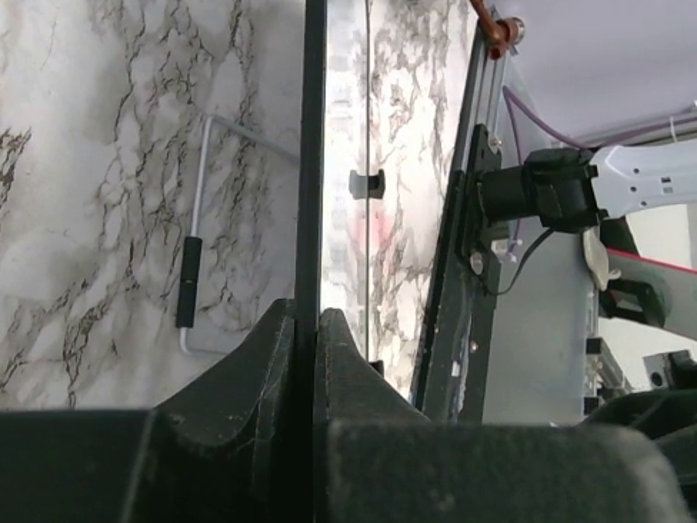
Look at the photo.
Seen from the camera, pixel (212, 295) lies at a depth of 13 inches.
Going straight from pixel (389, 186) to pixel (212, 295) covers 9 inches.
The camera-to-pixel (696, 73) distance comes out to 33 inches.
